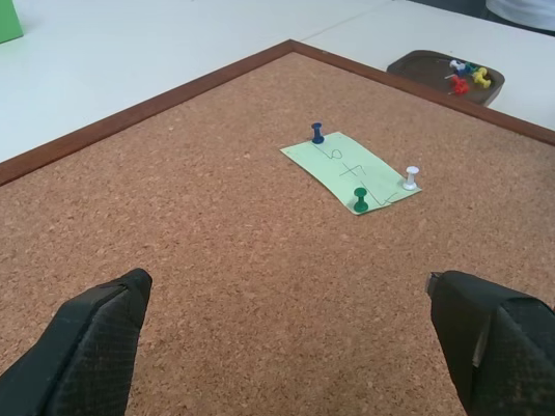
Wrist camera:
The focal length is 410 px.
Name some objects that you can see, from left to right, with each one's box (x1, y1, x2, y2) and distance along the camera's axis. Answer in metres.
- green paper note: [281, 133, 420, 215], 0.249 m
- blue push pin: [311, 122, 325, 144], 0.263 m
- green push pin: [354, 188, 368, 214], 0.221 m
- brown tray: [387, 50, 505, 106], 0.367 m
- white push pin: [403, 166, 419, 191], 0.236 m
- red push pin: [449, 75, 470, 95], 0.342 m

